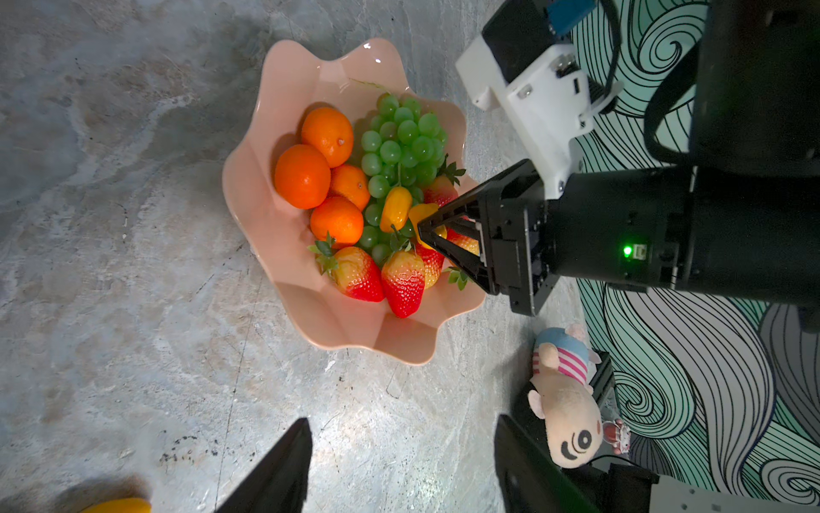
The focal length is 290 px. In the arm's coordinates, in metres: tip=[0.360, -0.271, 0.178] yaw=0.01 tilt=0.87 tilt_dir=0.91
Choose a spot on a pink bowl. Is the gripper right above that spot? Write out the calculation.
Pink bowl: pixel (337, 321)
Spot straight below the gripper: (274, 365)
Error right in the image ≈ 0.031 m
Error up in the image ≈ 0.032 m
Image right, in the arm's axes = (cos(yaw), sin(yaw)) = (cos(0.01), sin(0.01)) = (1.000, 0.010)
Image up, in the arm's axes = (-sin(yaw), cos(yaw)) = (-0.010, 1.000)
Move = error right × image right + error up × image up = 0.031 × (1.000, 0.010) + 0.032 × (-0.010, 1.000) = (0.031, 0.032) m
Target = tip + move = (0.360, -0.271) + (0.031, 0.032) = (0.391, -0.239) m
Distance to move = √(0.031² + 0.032²) = 0.045 m
Lined up (within 0.02 m)? 0.045 ≥ 0.02, so no
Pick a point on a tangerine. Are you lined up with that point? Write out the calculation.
Tangerine: pixel (326, 127)
Spot straight below the gripper: (274, 365)
Error right in the image ≈ 0.014 m
Error up in the image ≈ 0.169 m
Image right, in the arm's axes = (cos(yaw), sin(yaw)) = (cos(0.01), sin(0.01)) = (1.000, 0.010)
Image up, in the arm's axes = (-sin(yaw), cos(yaw)) = (-0.010, 1.000)
Move = error right × image right + error up × image up = 0.014 × (1.000, 0.010) + 0.169 × (-0.010, 1.000) = (0.012, 0.169) m
Target = tip + move = (0.360, -0.271) + (0.012, 0.169) = (0.372, -0.102) m
Distance to move = √(0.012² + 0.169²) = 0.169 m
Lined up (within 0.02 m)? 0.169 ≥ 0.02, so no
